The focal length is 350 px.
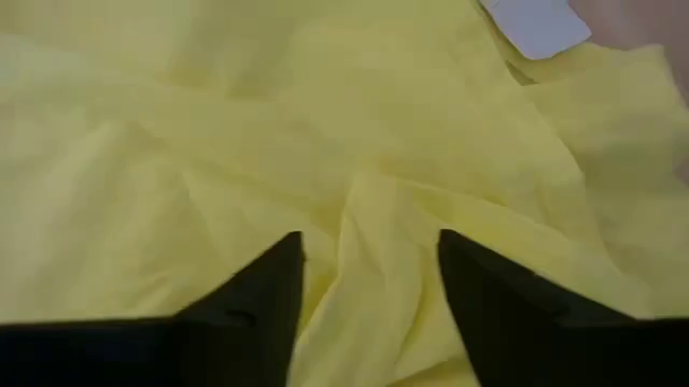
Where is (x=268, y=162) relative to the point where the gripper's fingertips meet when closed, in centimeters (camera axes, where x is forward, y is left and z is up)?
(3.4, 4.1, 3.1)

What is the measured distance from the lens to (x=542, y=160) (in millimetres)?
127

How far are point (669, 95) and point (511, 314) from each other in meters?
0.13

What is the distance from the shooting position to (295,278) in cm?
8.7

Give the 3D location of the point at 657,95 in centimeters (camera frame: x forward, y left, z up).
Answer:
(13.2, -12.1, 3.8)

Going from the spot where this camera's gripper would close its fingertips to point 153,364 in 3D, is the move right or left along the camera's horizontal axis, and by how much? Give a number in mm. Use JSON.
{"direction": "left", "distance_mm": 30}

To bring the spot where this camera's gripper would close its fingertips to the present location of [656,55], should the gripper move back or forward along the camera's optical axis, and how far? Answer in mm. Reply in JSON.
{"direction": "forward", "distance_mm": 40}

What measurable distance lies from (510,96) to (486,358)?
0.10 m

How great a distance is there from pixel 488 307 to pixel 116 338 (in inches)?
2.81

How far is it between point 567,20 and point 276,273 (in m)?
0.17

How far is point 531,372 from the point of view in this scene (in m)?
0.06

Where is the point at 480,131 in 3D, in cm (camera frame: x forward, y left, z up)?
(13.2, -5.2, 2.3)

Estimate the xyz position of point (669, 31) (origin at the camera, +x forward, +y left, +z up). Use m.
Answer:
(0.152, -0.143, 0.071)

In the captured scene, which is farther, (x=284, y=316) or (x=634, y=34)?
(x=634, y=34)

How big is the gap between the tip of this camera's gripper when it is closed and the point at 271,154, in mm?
63

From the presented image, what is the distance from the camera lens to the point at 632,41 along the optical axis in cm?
15.4

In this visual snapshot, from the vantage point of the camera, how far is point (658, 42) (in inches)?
5.97

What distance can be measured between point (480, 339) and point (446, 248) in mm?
26

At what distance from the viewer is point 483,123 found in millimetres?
133

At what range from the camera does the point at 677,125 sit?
0.13 metres

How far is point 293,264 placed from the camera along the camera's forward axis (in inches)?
3.27

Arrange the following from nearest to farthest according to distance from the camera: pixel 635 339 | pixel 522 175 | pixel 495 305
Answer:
pixel 635 339 < pixel 495 305 < pixel 522 175

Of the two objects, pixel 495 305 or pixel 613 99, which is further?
pixel 613 99

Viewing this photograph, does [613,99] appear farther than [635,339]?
Yes

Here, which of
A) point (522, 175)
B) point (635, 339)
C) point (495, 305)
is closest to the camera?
point (635, 339)

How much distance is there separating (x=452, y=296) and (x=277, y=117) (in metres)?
0.10

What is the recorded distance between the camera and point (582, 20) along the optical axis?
0.523ft
